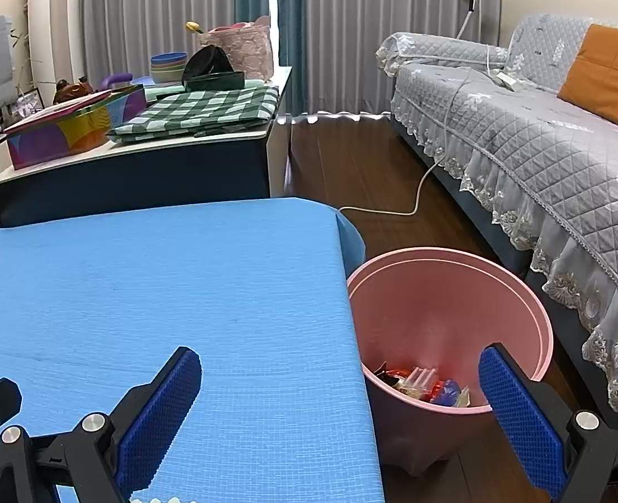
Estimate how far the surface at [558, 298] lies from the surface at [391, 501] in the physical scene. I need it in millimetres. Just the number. 466
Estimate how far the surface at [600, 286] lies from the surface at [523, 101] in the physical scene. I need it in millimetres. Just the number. 626
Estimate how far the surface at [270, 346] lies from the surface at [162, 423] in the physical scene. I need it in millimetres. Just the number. 206
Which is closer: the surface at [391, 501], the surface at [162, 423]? surface at [162, 423]
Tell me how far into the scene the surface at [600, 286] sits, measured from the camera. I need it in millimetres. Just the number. 405
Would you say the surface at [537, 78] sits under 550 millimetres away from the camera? No
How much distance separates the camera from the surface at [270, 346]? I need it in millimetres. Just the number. 284
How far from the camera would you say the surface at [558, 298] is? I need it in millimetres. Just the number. 518
